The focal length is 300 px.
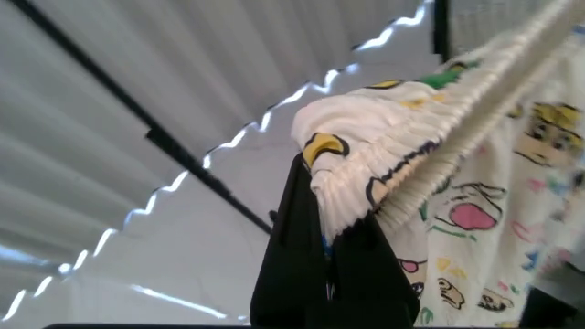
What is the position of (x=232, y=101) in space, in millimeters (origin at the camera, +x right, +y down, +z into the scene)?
(-291, -318, 1487)

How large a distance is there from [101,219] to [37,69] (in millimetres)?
785

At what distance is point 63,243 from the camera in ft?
4.846

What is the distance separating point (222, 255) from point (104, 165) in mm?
712

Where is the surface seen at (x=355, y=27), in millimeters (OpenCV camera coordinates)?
(334, -715, 1536)

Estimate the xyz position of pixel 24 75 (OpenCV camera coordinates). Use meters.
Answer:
(-0.938, -0.318, 1.035)

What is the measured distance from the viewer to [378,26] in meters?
1.584

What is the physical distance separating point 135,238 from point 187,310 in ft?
1.809

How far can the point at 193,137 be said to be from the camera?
1.544 m

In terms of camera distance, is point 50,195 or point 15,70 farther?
point 50,195

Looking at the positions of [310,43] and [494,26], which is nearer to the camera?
[494,26]

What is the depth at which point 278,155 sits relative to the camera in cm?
145.5

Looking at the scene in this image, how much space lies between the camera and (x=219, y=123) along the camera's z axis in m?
1.550

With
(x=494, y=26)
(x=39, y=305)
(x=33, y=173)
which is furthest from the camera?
(x=39, y=305)

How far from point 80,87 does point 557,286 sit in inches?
61.32

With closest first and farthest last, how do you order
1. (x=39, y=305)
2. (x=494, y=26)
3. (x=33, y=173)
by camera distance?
(x=494, y=26) < (x=33, y=173) < (x=39, y=305)

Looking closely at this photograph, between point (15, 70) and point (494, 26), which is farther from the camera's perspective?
point (15, 70)

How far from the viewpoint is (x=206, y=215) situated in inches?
55.97

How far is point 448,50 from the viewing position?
80.5cm

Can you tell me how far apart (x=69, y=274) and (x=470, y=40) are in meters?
2.091

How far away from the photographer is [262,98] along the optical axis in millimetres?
1578

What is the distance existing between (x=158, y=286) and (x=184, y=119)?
2.548ft

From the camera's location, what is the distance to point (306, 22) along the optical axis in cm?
135.2
